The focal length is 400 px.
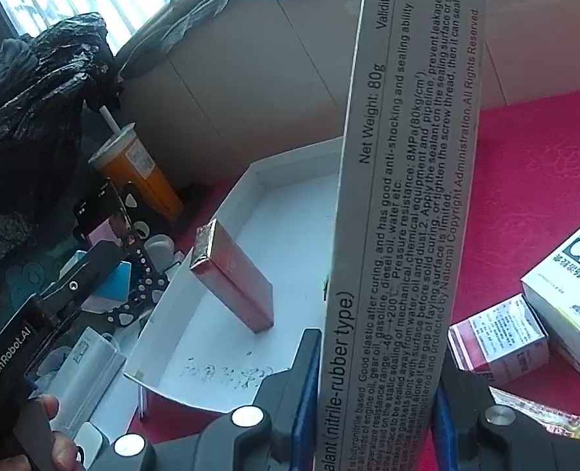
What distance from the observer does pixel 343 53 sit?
42.8cm

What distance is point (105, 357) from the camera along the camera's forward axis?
1.354 feet

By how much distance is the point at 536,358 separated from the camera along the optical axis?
17.6cm

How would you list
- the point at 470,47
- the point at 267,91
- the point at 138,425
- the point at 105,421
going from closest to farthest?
the point at 470,47 → the point at 138,425 → the point at 105,421 → the point at 267,91

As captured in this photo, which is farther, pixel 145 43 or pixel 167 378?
pixel 145 43

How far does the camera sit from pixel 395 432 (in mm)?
89

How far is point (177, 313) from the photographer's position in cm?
40.3

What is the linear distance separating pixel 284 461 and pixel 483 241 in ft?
0.826

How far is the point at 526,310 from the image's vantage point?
0.596 ft

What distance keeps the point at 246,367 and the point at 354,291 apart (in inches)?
10.03

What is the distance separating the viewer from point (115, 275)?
0.747ft

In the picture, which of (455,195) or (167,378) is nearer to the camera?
(455,195)

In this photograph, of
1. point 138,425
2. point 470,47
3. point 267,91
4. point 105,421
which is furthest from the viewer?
point 267,91

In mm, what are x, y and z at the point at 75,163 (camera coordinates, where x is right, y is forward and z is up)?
(-314, 517, 101)

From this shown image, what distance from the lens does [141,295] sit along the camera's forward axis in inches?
17.58

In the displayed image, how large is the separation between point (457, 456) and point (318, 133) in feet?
1.606

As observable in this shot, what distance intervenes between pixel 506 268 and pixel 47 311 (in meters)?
0.278

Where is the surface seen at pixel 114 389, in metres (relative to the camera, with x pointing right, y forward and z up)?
(-0.207, 0.404, -0.169)

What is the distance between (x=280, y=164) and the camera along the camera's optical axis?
1.620 feet

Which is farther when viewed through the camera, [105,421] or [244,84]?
[244,84]

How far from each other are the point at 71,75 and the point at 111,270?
0.371 metres

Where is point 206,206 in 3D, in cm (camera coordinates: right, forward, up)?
(-12.7, 60.0, 4.3)
